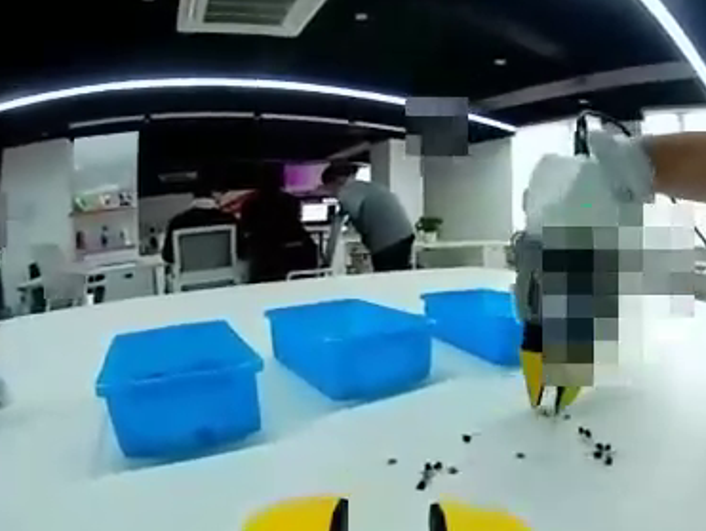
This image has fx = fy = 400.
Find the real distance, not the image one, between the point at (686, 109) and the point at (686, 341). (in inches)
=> About 184.1 in
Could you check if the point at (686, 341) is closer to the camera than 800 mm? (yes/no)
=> Yes
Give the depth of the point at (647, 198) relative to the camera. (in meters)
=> About 0.199 m
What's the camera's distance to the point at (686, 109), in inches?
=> About 123.2 in
